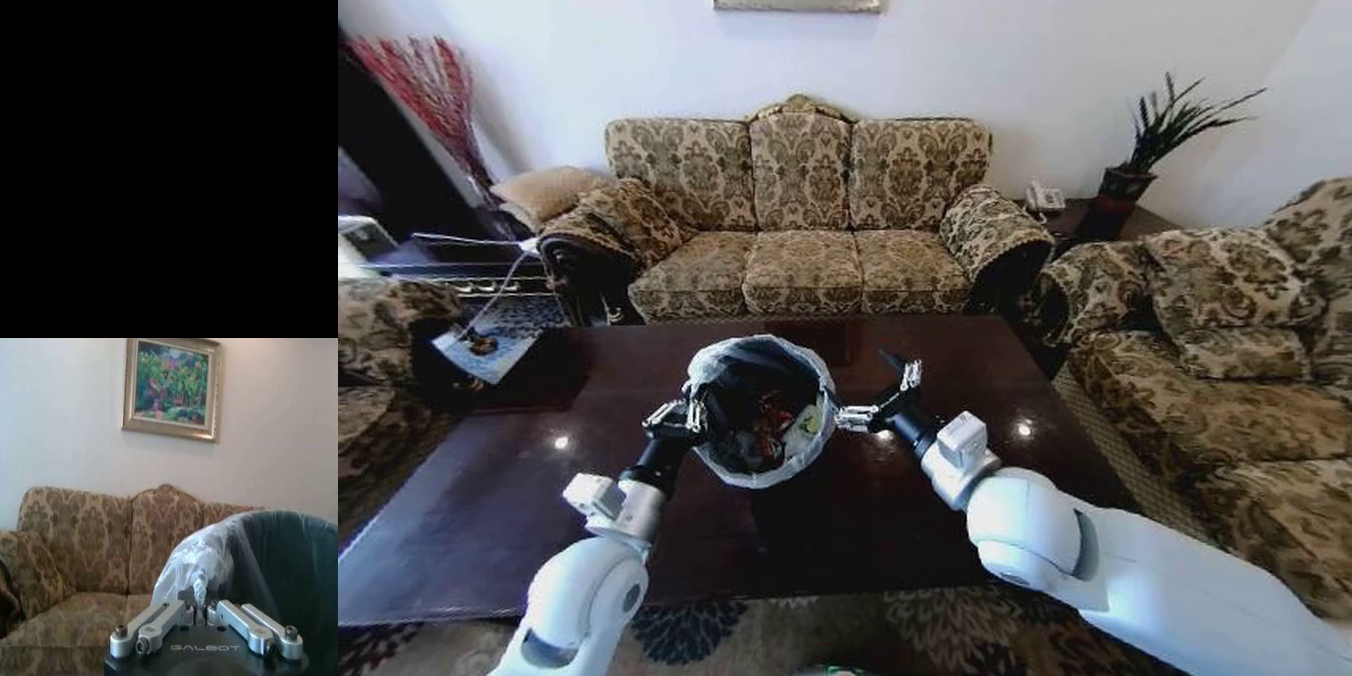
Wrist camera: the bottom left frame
How far away does the spot at pixel [158, 402] sit from the point where this was shot?
a) 7.1 ft
b) 3.6 ft
c) 28.6 ft
d) 14.3 ft
Answer: a
Find the depth of the trash bin @ [321, 589].
a) 2.3 ft
b) 0.8 ft
c) 3.7 ft
d) 1.4 ft
Answer: b
What's the depth of the spot at pixel [269, 354] in this frame?
a) 7.6 ft
b) 3.9 ft
c) 1.0 ft
d) 2.0 ft
Answer: a
Check: the painting @ [169, 383] nearer than 10 ft to camera?
a) Yes
b) No
Answer: a
Camera-to-spot at pixel [257, 495] range?
a) 7.5 ft
b) 3.9 ft
Answer: a
